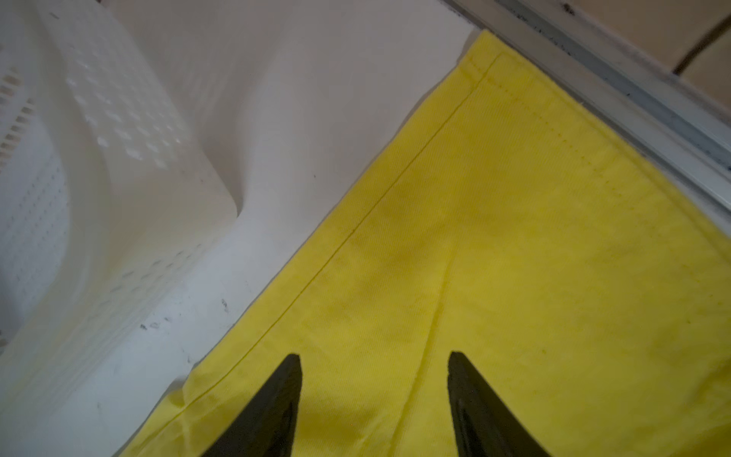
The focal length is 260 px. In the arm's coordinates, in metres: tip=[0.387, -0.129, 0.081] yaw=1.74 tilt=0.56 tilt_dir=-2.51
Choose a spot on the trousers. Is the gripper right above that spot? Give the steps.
Trousers: pixel (514, 257)
Going straight down, the gripper lands at: (398, 317)
Gap right in the picture ≈ 0.063 m
Gap up in the picture ≈ 0.036 m
Picture right, in the arm's axes = (cos(yaw), sin(yaw)) = (cos(1.74), sin(1.74)) = (-0.168, 0.986)
Picture up, in the arm's axes = (-sin(yaw), cos(yaw)) = (-0.986, -0.168)
Move = gap right × picture right + gap up × picture up = 0.063 × (-0.168, 0.986) + 0.036 × (-0.986, -0.168) = (-0.046, 0.056) m
Goal = tip + move = (0.387, -0.129) + (-0.046, 0.056) = (0.341, -0.073) m
Length of the move = √((-0.046)² + 0.056²) = 0.072 m
Lined up (within 0.02 m)? 0.072 ≥ 0.02, so no
